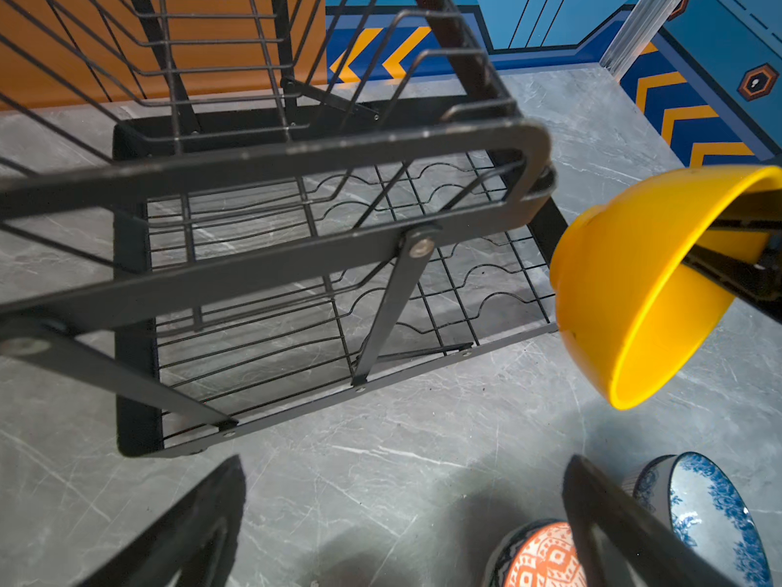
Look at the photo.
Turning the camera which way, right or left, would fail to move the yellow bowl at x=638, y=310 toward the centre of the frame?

Left.

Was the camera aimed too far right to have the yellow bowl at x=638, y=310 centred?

No.

